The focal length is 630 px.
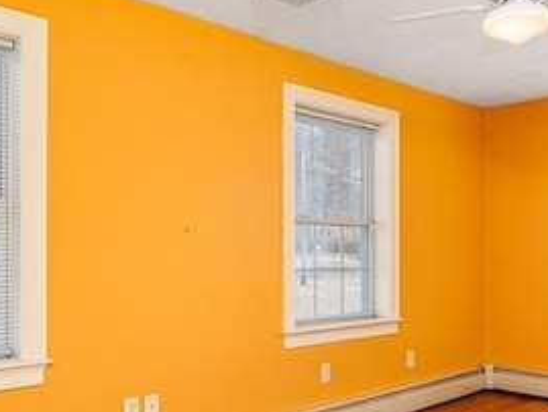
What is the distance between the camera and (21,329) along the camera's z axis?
300cm

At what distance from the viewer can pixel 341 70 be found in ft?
14.4

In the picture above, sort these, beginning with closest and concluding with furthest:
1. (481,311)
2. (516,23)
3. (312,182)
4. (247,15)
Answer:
1. (516,23)
2. (247,15)
3. (312,182)
4. (481,311)

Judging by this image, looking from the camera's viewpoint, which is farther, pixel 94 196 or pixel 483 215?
pixel 483 215

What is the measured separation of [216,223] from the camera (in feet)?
12.0

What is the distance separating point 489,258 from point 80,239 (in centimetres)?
355

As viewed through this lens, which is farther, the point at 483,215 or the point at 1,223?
the point at 483,215

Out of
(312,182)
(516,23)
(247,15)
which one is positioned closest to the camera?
(516,23)

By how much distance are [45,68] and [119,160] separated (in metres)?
0.51

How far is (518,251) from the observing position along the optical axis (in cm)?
512

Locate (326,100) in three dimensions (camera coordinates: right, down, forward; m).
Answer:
(0.38, -0.69, 4.27)

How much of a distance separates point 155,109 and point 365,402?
2.40 metres

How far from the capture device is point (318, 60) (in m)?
4.26

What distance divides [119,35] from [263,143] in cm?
99

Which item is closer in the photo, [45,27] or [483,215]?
[45,27]

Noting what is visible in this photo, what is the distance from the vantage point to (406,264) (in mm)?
4744

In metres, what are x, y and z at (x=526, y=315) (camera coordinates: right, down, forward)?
(2.14, 0.92, 5.02)

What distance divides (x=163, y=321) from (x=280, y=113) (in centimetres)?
145

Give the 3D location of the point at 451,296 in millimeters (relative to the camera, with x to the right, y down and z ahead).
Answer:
(1486, 757, 5057)

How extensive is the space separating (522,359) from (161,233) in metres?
3.31

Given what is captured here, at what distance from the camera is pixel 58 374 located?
3.06 metres

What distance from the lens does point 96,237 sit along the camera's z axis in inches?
127

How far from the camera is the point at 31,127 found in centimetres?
307
